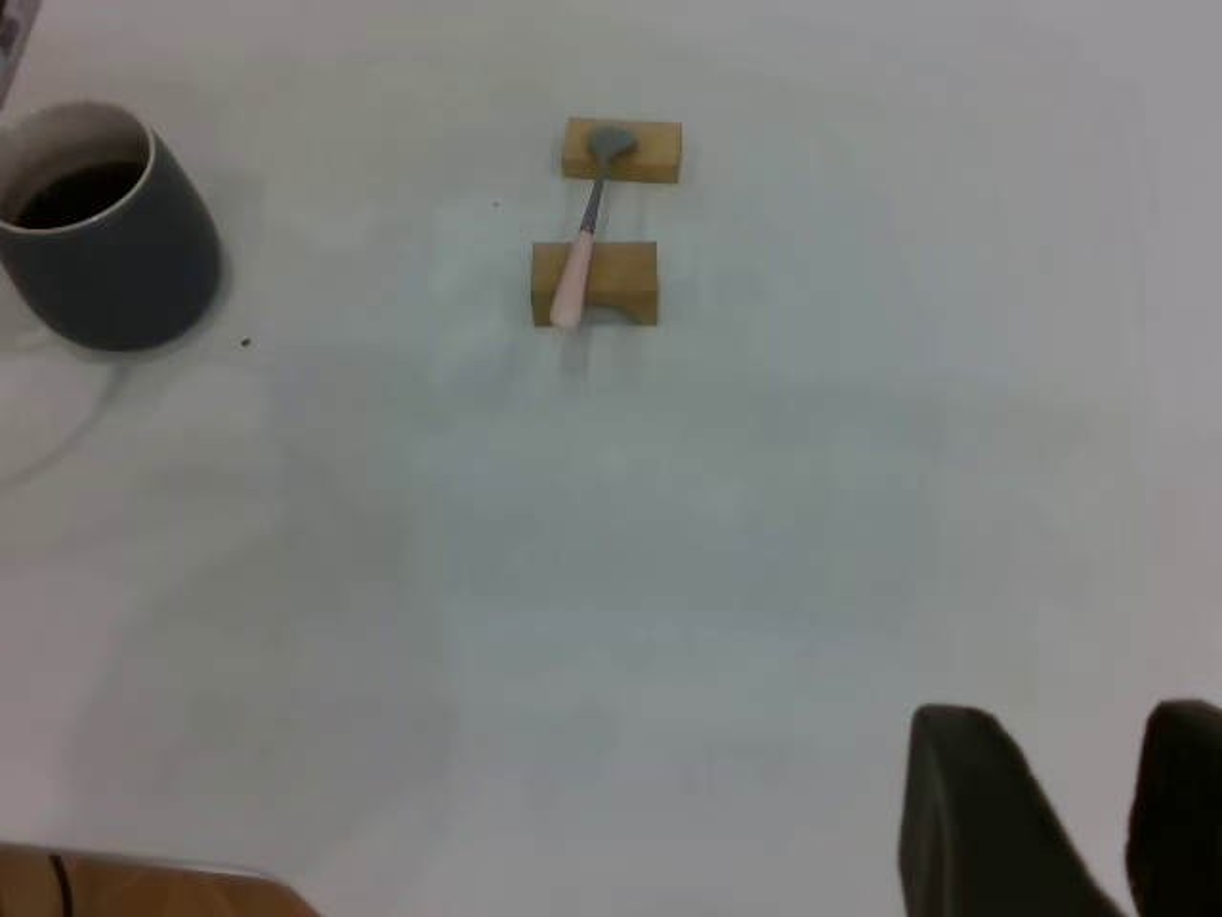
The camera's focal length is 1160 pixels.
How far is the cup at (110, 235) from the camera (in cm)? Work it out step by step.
Actual size ≈ 11.2 cm
Endpoints: (110, 106), (110, 350)
Size in the image = 350 - 106 = 244 px
Depth = focal length × actual size / size in the image = 1160 × 11.2 / 244 = 53.2 cm
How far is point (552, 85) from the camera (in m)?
0.650
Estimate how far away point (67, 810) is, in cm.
46.2
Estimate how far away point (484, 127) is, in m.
0.635
